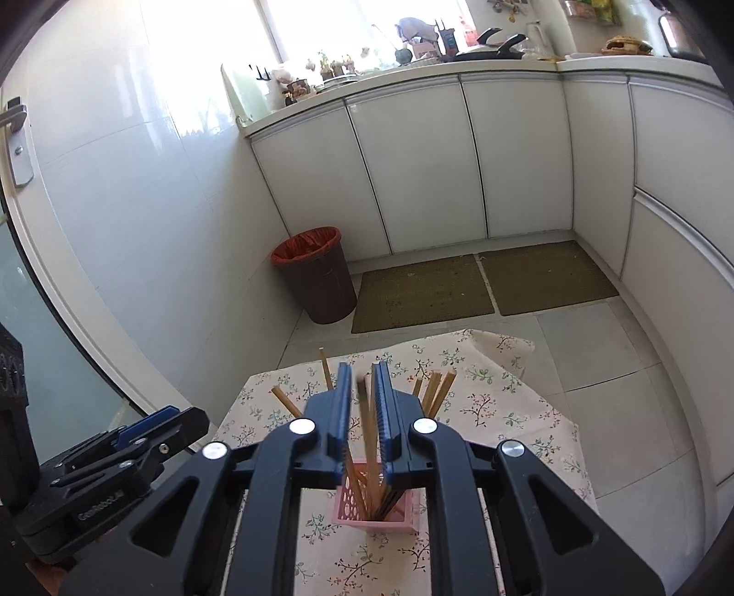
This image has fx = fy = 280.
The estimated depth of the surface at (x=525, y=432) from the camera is 30.9 cm.
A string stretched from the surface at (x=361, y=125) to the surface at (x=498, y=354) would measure 82.5 cm.
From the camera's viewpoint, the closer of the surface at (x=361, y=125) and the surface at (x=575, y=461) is the surface at (x=575, y=461).
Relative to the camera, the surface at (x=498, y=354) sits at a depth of 47.9 cm.
